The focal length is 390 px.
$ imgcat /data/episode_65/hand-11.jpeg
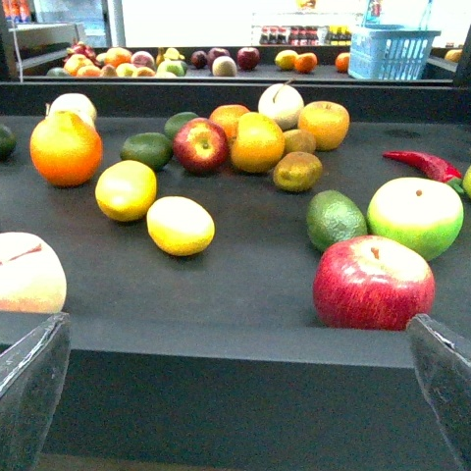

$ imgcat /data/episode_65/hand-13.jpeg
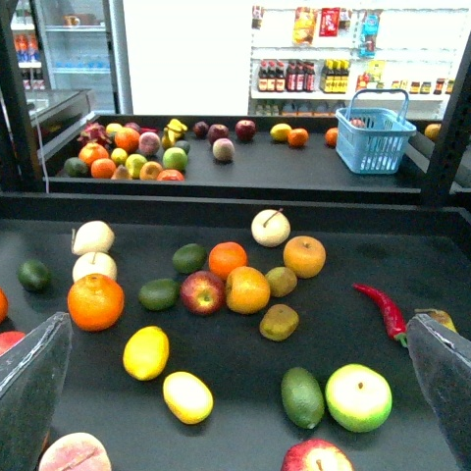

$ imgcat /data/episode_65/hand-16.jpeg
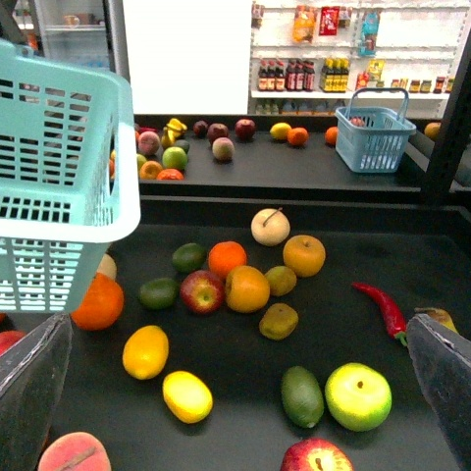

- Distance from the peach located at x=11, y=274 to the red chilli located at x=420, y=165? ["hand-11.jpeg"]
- about 58.5 cm
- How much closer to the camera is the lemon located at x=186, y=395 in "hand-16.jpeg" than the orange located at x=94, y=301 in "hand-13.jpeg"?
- 12.1 cm
